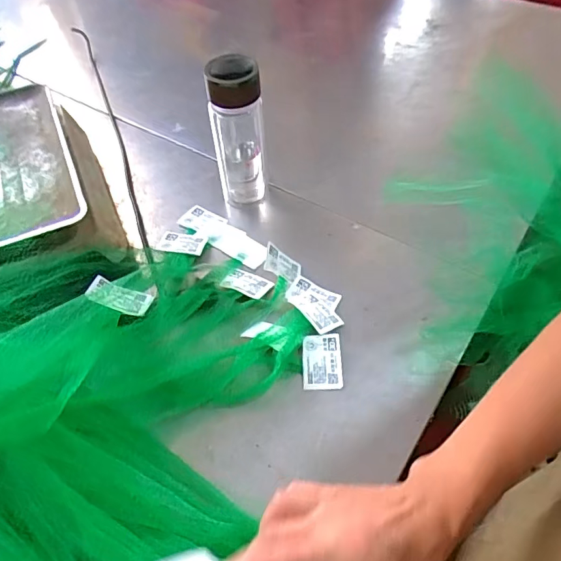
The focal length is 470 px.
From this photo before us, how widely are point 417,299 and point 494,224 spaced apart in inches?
6.03

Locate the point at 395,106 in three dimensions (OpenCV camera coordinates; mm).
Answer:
(198, -300, 809)

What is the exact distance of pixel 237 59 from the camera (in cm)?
55.4

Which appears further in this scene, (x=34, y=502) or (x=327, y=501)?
(x=34, y=502)

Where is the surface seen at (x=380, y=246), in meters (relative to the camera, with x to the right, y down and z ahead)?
(0.134, -0.045, 0.630)

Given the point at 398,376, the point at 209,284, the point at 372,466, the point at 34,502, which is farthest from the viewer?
the point at 209,284

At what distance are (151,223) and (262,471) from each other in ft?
1.267

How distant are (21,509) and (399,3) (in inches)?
43.39

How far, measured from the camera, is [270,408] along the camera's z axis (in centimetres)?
49.7

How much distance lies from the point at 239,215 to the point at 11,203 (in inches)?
11.21

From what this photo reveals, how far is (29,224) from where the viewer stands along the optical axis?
53.8cm

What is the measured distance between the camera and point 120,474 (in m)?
0.401

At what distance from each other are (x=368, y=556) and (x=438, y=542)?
1.94 inches

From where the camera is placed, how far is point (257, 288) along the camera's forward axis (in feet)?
1.911

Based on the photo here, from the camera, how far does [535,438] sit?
324mm

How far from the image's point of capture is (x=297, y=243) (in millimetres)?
638

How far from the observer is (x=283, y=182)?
697mm

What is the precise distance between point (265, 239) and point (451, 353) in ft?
0.914

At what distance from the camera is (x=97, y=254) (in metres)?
0.535

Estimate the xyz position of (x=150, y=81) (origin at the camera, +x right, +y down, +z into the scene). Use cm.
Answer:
(-24.0, -36.7, 86.6)

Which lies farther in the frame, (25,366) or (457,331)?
(457,331)

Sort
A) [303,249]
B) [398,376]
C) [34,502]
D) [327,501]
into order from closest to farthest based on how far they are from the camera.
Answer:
[327,501] → [34,502] → [398,376] → [303,249]

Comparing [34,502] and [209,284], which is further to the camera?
[209,284]
